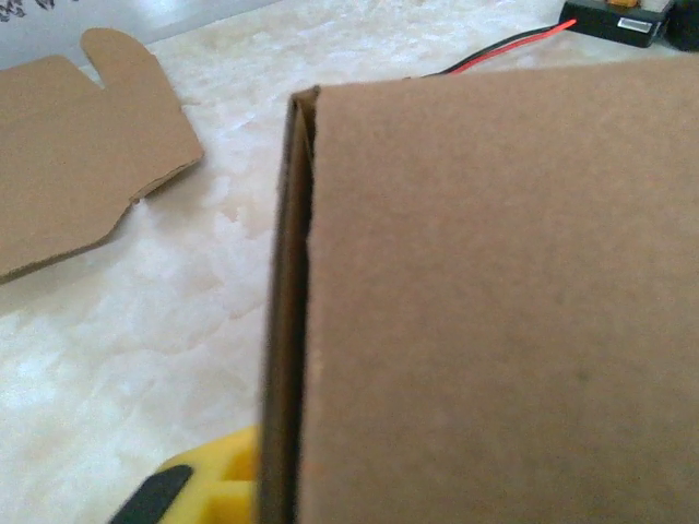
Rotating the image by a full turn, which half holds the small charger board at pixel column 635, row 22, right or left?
right
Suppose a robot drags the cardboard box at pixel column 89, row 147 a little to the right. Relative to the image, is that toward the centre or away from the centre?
toward the centre
